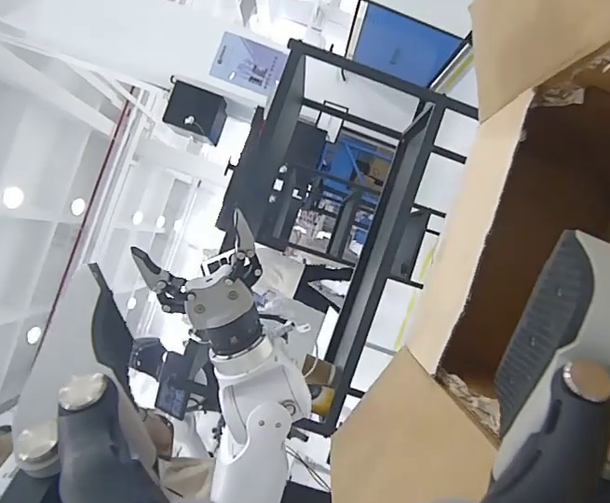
Q: Need the closer of the spot at pixel (55, 369) and the spot at pixel (345, 444) to the camera.
A: spot at pixel (55, 369)
Q: Need the closer of the spot at pixel (30, 489) and the spot at pixel (481, 422) to the camera.
A: spot at pixel (30, 489)
Q: Need the closer of the spot at pixel (110, 318) and the spot at pixel (436, 454) to the camera.
A: spot at pixel (110, 318)
Q: If I'm looking through this camera, how far away is the spot at pixel (578, 496) (cm)?
A: 6.3
Q: Calculate the distance from the spot at pixel (481, 422) to the spot at pixel (345, 444). I need it in cm.
A: 17.7
